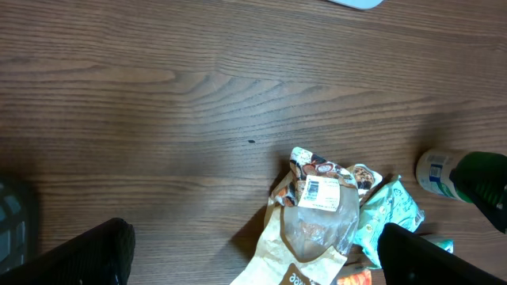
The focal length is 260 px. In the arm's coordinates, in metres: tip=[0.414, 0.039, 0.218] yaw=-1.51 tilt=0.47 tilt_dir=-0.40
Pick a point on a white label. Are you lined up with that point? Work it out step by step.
White label: at (321, 193)
Going straight down, the gripper lands at: (212, 164)
Offset right in the image ~ 0.118 m
Offset up in the image ~ -0.029 m
Image right, in the arm's axes = (cos(yaw), sin(yaw)) = (cos(-1.51), sin(-1.51)) = (0.061, -0.998)
Image up, in the arm's axes = (-sin(yaw), cos(yaw)) = (0.998, 0.061)
Move = offset right * image right + offset up * image up = 0.118 * (0.061, -0.998) + (-0.029) * (0.998, 0.061) = (-0.022, -0.120) m
Goal = tip + move = (0.414, 0.039) + (-0.022, -0.120) = (0.392, -0.081) m
Length of the move = sqrt((-0.022)**2 + (-0.120)**2) = 0.122 m
Lined up (within 0.02 m)? 0.122 >= 0.02, so no
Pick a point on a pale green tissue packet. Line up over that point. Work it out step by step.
Pale green tissue packet: at (391, 207)
Going straight down, the gripper lands at: (212, 164)
Offset right in the image ~ 0.239 m
Offset up in the image ~ -0.061 m
Image right, in the arm's axes = (cos(yaw), sin(yaw)) = (cos(-1.51), sin(-1.51)) = (0.061, -0.998)
Image up, in the arm's axes = (-sin(yaw), cos(yaw)) = (0.998, 0.061)
Move = offset right * image right + offset up * image up = 0.239 * (0.061, -0.998) + (-0.061) * (0.998, 0.061) = (-0.046, -0.242) m
Goal = tip + move = (0.414, 0.039) + (-0.046, -0.242) = (0.368, -0.203) m
Length of the move = sqrt((-0.046)**2 + (-0.242)**2) = 0.246 m
Lined up already (within 0.02 m)? 0.246 >= 0.02, so no
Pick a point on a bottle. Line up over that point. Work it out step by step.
Bottle: at (463, 175)
Going straight down, the gripper lands at: (212, 164)
Offset right in the image ~ 0.291 m
Offset up in the image ~ -0.011 m
Image right, in the arm's axes = (cos(yaw), sin(yaw)) = (cos(-1.51), sin(-1.51)) = (0.061, -0.998)
Image up, in the arm's axes = (-sin(yaw), cos(yaw)) = (0.998, 0.061)
Move = offset right * image right + offset up * image up = 0.291 * (0.061, -0.998) + (-0.011) * (0.998, 0.061) = (0.007, -0.291) m
Goal = tip + move = (0.414, 0.039) + (0.007, -0.291) = (0.421, -0.252) m
Length of the move = sqrt(0.007**2 + (-0.291)**2) = 0.291 m
Lined up already (within 0.02 m)? 0.291 >= 0.02, so no
